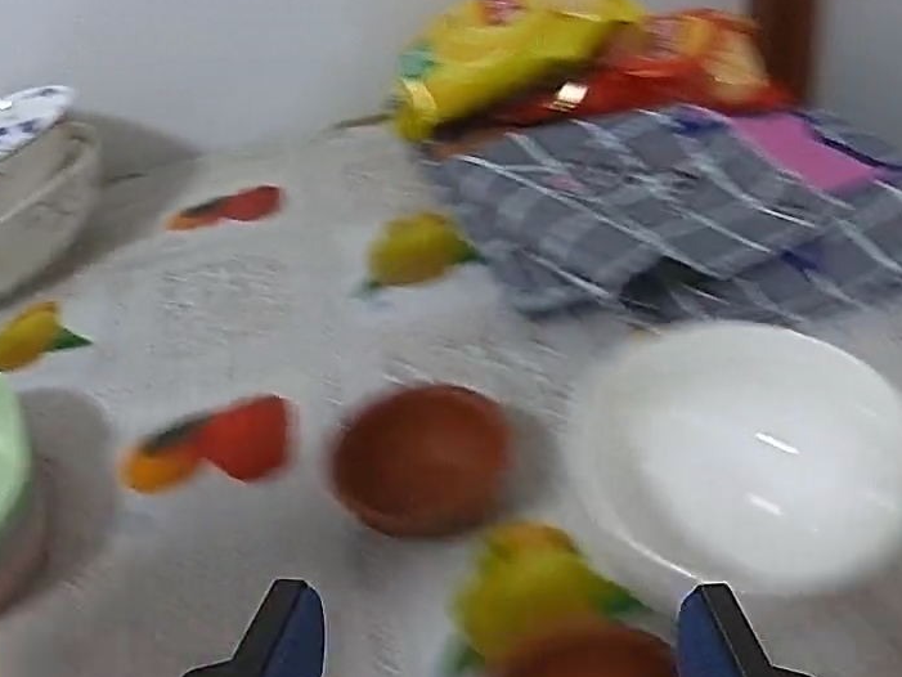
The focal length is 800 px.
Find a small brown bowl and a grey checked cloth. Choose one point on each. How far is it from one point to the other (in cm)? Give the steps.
Small brown bowl: pixel (417, 463), depth ≈ 31.6 cm
Grey checked cloth: pixel (660, 214), depth ≈ 40.6 cm
Offset in the image plane ≈ 17.0 cm
Depth offset = 40.6 - 31.6 = 9.0 cm
Straight-line distance = sqrt(offset in the image plane^2 + depth offset^2) = sqrt(17.0^2 + 9.0^2) = 19.2 cm
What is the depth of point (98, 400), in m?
0.374
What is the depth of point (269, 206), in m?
0.512
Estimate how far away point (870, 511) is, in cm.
25.2
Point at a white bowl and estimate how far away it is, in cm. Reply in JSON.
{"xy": [745, 457], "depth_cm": 30.3}
